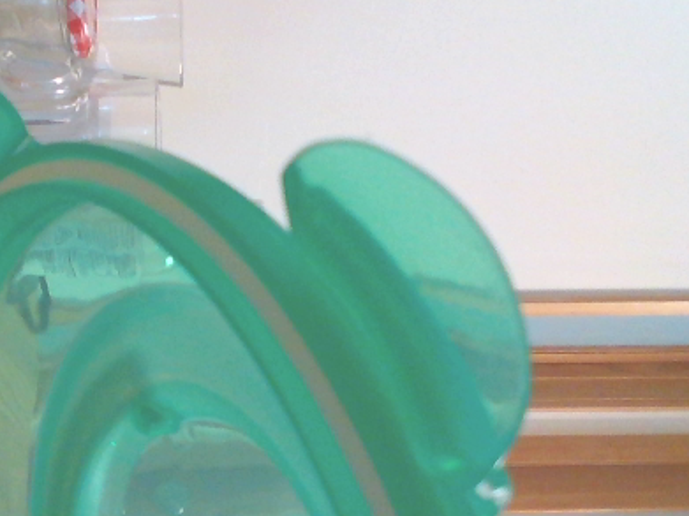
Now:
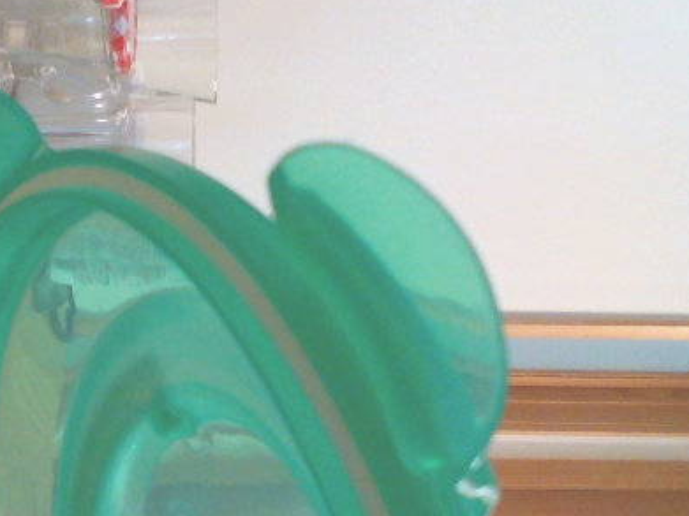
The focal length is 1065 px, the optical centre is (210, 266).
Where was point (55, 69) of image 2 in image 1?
[13, 53]
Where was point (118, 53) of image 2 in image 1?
[76, 36]
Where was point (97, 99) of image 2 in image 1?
[58, 84]
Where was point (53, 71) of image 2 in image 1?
[11, 55]
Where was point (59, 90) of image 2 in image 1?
[17, 76]
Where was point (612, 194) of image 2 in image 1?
[595, 171]
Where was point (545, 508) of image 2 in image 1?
[535, 484]
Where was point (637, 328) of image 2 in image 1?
[623, 305]
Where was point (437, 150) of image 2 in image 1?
[415, 130]
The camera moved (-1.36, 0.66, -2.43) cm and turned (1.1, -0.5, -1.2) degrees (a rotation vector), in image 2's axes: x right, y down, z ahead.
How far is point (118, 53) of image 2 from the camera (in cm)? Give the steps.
Same point in image 1: (76, 36)
Lens distortion: small
Without the rotation = (76, 36) rotated by (-1.1, 0.5, 1.2) degrees = (91, 55)
Disparity in x = 91 − 118 = -27 px
Pixels from centre = 91 − 210 = -119 px
Depth = (focal length × move right − pixels from centre × move ahead) ÷ disparity = (1065 × (-1.36) − (-119) × (-2.43)) ÷ (-27) = (-1448.4 − 289.17) ÷ (-27) = -1737.57 ÷ (-27) = 64.4 cm
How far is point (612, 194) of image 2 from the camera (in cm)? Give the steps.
Same point in image 1: (595, 171)
Lens distortion: small
Without the rotation = (595, 171) rotated by (-1.1, 0.5, 1.2) degrees = (607, 199)
Disparity in x = 607 − 612 = -5 px, too small to triangulate
Estimated depth ≈ 100.6 cm
